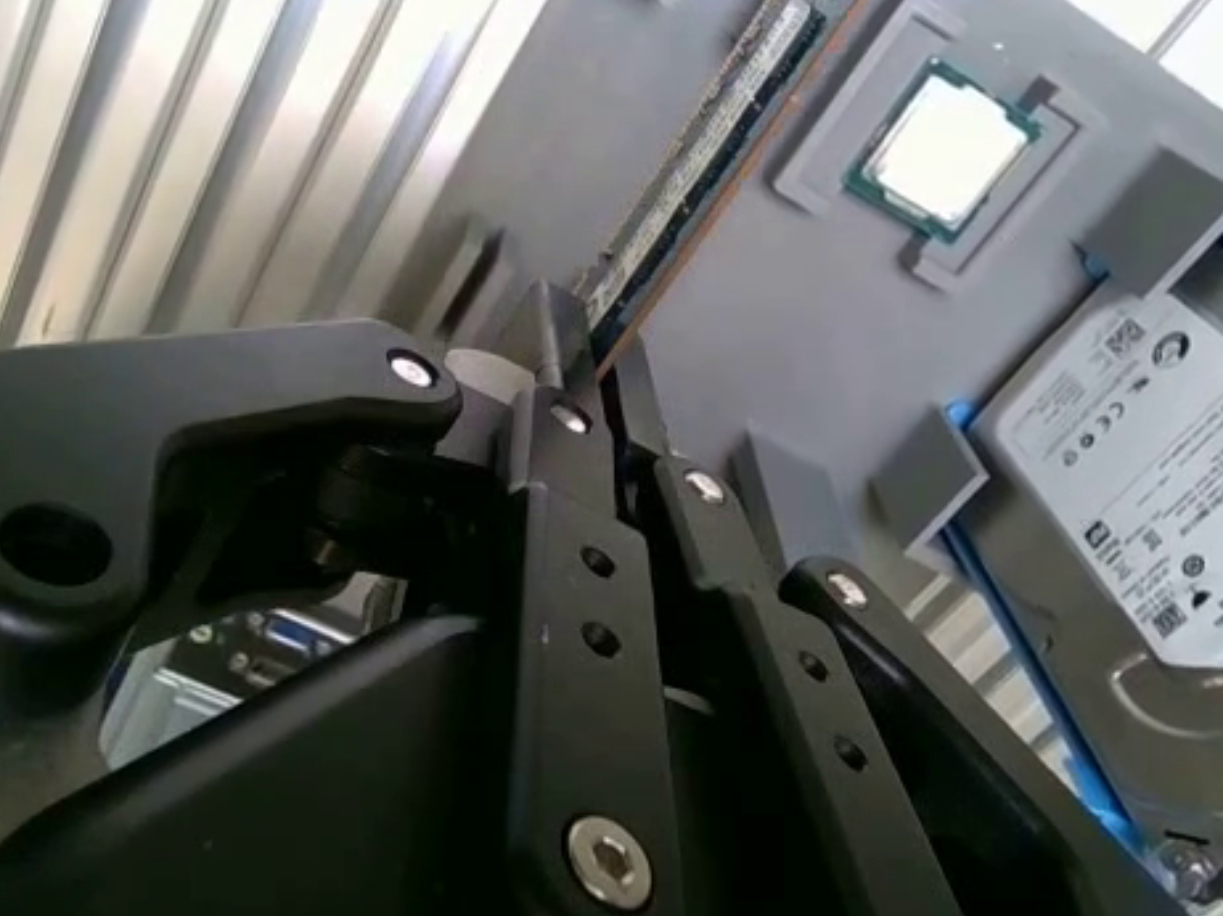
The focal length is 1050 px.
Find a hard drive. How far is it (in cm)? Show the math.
Location: (1174, 525)
Edges: (1168, 292), (1168, 864)
Size in pixels = 864 - 292 = 572 px
Physical size ~ 13.7 cm
Distance from the camera = focal length * physical size / size in pixels = 1050 * 13.7 / 572 = 25.1 cm
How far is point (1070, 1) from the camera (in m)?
0.263
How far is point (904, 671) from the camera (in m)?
0.105
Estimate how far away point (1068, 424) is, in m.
0.279
